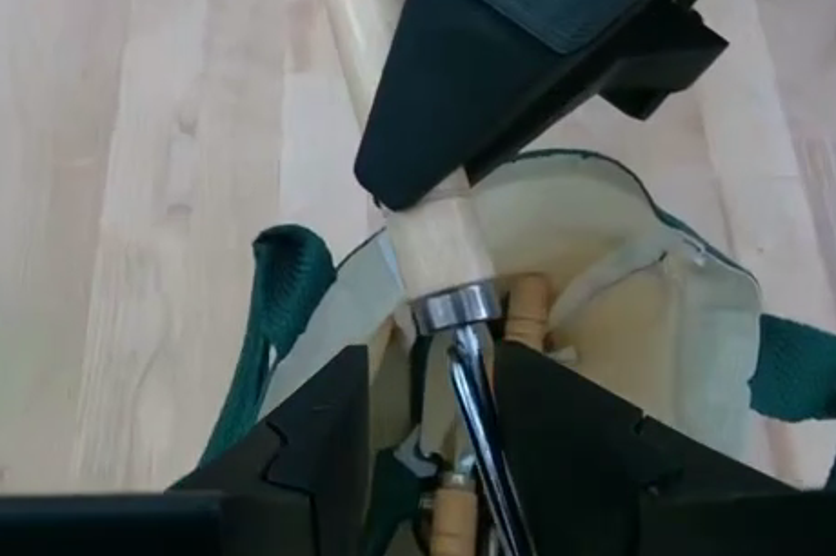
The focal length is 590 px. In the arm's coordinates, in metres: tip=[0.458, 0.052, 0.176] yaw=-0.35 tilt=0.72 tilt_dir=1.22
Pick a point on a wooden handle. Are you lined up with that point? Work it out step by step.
Wooden handle: at (453, 518)
Spot straight below the gripper: (397, 432)
Error right in the image ≈ 0.019 m
Error up in the image ≈ -0.032 m
Image right, in the arm's axes = (cos(yaw), sin(yaw)) = (cos(-0.35), sin(-0.35)) = (0.939, -0.343)
Image up, in the arm's axes = (-sin(yaw), cos(yaw)) = (0.343, 0.939)
Move = error right · image right + error up · image up = 0.019 · (0.939, -0.343) + (-0.032) · (0.343, 0.939) = (0.007, -0.037) m
New position = tip + move = (0.458, 0.052) + (0.007, -0.037) = (0.465, 0.015) m
Distance to move = √(0.007² + (-0.037)²) = 0.038 m
Lined up (within 0.02 m)? 0.038 ≥ 0.02, so no
